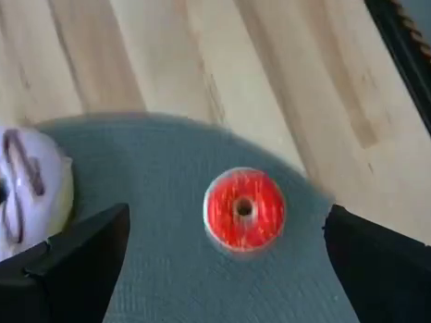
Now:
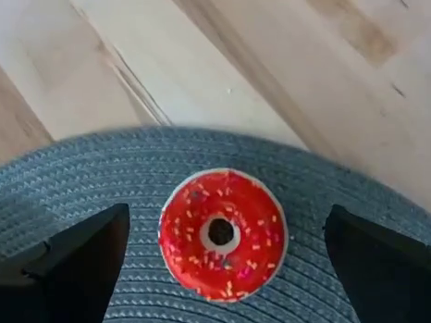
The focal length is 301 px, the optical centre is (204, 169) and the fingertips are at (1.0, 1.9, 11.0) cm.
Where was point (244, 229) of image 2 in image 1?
[261, 209]
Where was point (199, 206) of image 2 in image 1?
[236, 188]
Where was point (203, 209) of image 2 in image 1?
[237, 191]
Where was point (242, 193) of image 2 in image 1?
[265, 188]
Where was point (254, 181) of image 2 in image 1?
[274, 183]
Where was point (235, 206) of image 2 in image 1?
[258, 194]
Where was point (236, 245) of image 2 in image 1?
[253, 217]
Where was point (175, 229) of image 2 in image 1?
[221, 195]
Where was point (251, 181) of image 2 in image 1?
[272, 182]
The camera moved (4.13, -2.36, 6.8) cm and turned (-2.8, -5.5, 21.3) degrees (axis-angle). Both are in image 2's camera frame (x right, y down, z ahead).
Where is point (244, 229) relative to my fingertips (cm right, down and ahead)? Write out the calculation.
In image 1: (261, 209)
Lens distortion: small
Corrected for the turn = (261, 209) rotated by (2.8, 5.5, -21.3) degrees = (299, 166)
Parallax in y = 166 - 229 = -63 px
Pixels from centre = 166 - 169 = -3 px
Depth = (focal length * move down - pixels from centre * move ahead) / parallax = (301 * (-2.36) - (-3) * 6.8) / (-63) = (-710.36 - (-20.4)) / (-63) = -689.96 / (-63) = 11.0 cm
Right of the camera = (x - centre x) * depth / focal length = (244 - 204) * 11.0 / 301 = 1.5 cm
Down from the camera = (y - centre y) * depth / focal length = (229 - 169) * 11.0 / 301 = 2.2 cm
From the fingertips = (right, down, depth) - fingertips = (1.5, 2.2, 11.0) - (1.0, 1.9, 11.0) = (0.5, 0.3, 0.0) cm
Between the fingers? yes
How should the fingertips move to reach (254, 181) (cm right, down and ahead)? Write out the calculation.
In image 1: (274, 183)
Lens distortion: small
Corrected for the turn = (274, 183) rotated by (2.8, 5.5, -21.3) degrees = (302, 136)
Parallax in x = 302 - 254 = 48 px
Pixels from centre = 302 - 204 = 98 px
Depth = (focal length * move right - pixels from centre * move ahead) / parallax = (301 * 4.13 - 98 * 6.8) / 48 = (1243.13 - 666.4) / 48 = 576.73 / 48 = 12.0 cm
Right of the camera = (x - centre x) * depth / focal length = (254 - 204) * 12.0 / 301 = 2.0 cm
Down from the camera = (y - centre y) * depth / focal length = (181 - 169) * 12.0 / 301 = 0.5 cm
From the fingertips = (right, down, depth) - fingertips = (2.0, 0.5, 12.0) - (1.0, 1.9, 11.0) = (1.0, -1.4, 1.0) cm
Between the fingers? maybe
